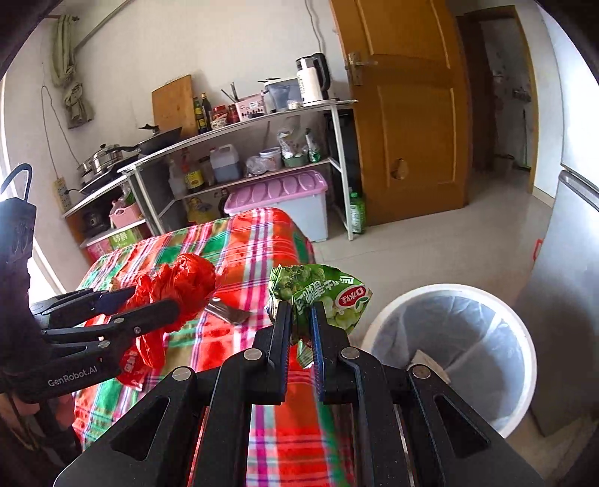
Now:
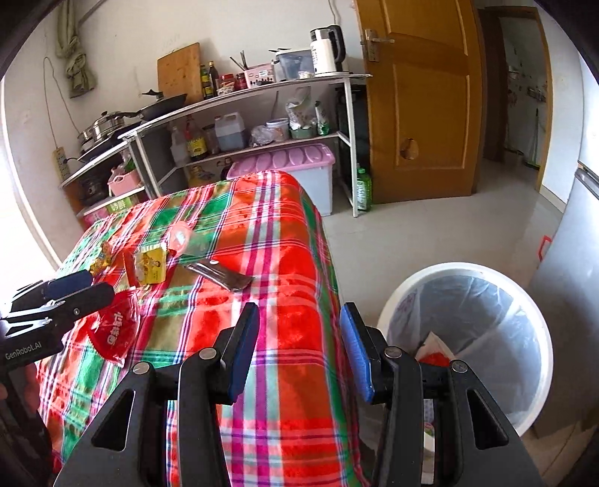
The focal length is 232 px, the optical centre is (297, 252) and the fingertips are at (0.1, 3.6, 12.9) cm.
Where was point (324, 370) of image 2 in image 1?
[312, 388]
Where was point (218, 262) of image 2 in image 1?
[219, 299]
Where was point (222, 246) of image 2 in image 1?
[222, 284]
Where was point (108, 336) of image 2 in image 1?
[125, 364]
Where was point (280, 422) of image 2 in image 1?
[276, 430]
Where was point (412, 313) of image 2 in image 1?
[397, 333]
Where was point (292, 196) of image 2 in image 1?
[283, 233]
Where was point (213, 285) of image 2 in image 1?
[216, 319]
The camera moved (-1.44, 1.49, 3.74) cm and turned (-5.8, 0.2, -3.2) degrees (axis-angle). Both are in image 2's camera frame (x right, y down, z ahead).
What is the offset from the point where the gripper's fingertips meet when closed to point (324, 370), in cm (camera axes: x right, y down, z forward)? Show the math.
In image 1: (312, 388)
Lens distortion: too large to triangulate
Depth: about 16.3 cm
Right of the camera: about 2.1 cm
Down from the camera: about 9.3 cm
From the fingertips = (right, down, depth) - fingertips = (2.1, 9.3, 16.3) - (0.1, 3.6, 12.9) = (2.0, 5.7, 3.4) cm
Between the fingers? no
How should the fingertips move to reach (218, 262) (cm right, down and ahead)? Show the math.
In image 1: (219, 299)
Lens distortion: small
With the camera's turn undone = (219, 299) rotated by (5.8, -0.2, 3.2) degrees = (217, 271)
Parallax in y = 271 - 262 = 9 px, too small to triangulate
Depth: about 23.8 cm
Right of the camera: about -8.6 cm
Down from the camera: about 1.1 cm
From the fingertips = (right, down, depth) - fingertips = (-8.6, 1.1, 23.8) - (0.1, 3.6, 12.9) = (-8.7, -2.5, 10.9) cm
Between the fingers? no
